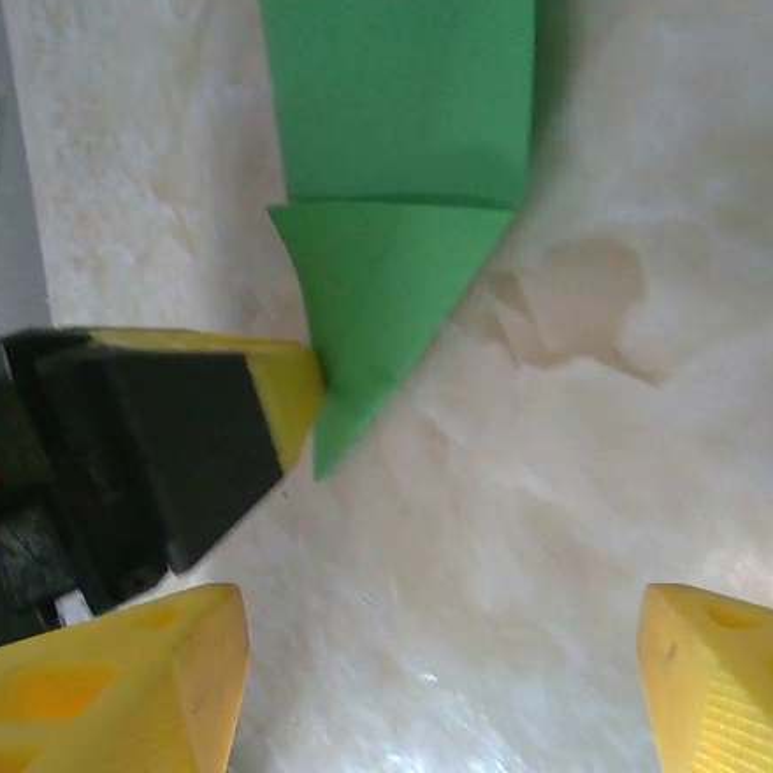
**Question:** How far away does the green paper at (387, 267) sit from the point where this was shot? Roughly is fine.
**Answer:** Around 17 centimeters.

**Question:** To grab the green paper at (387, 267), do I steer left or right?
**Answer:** Left.

